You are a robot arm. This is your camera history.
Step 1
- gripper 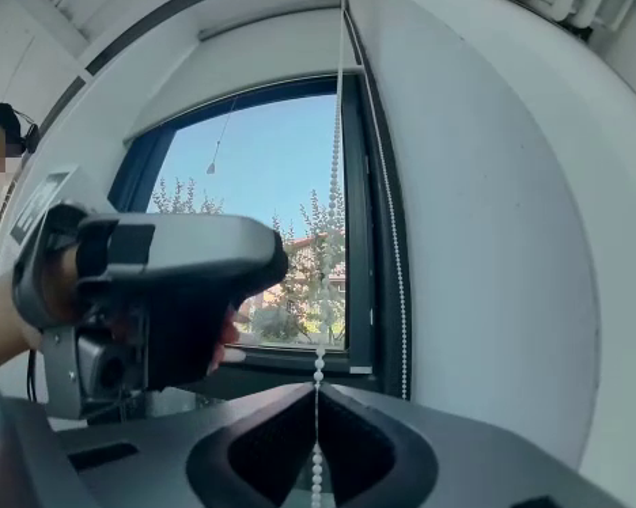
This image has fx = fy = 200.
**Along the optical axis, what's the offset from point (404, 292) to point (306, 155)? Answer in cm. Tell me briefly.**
The depth of point (306, 155) exceeds that of point (404, 292) by 20.1cm.

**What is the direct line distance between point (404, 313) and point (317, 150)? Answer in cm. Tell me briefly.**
Point (404, 313) and point (317, 150) are 39.2cm apart.

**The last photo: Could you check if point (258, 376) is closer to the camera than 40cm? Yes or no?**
yes

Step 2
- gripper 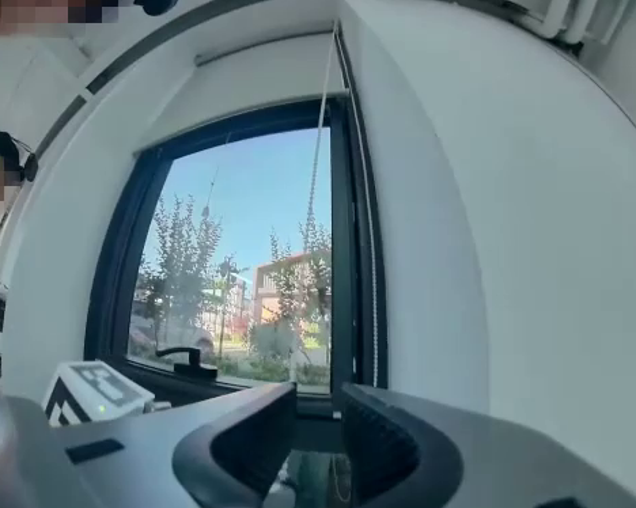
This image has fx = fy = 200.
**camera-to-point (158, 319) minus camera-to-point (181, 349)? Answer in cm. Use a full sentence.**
The distance from the camera to point (158, 319) exceeds that to point (181, 349) by 9.4cm.

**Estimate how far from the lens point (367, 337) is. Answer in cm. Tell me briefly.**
In this image, the depth of point (367, 337) is roughly 27.6cm.

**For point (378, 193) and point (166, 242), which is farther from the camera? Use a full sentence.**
In terms of distance to the camera, between point (378, 193) and point (166, 242) the larger belongs to point (166, 242).

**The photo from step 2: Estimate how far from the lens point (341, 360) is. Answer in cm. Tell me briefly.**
Point (341, 360) is at a depth of 29.8cm.

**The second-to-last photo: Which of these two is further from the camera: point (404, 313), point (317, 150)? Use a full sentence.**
In terms of distance to the camera, between point (404, 313) and point (317, 150) the larger belongs to point (317, 150).

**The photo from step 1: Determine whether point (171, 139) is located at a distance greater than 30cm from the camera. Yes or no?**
yes

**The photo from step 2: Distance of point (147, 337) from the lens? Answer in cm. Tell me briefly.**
The distance from the camera to point (147, 337) is 43.0cm.

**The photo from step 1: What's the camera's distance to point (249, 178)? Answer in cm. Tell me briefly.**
Point (249, 178) appears at a camera distance of 46.5cm.

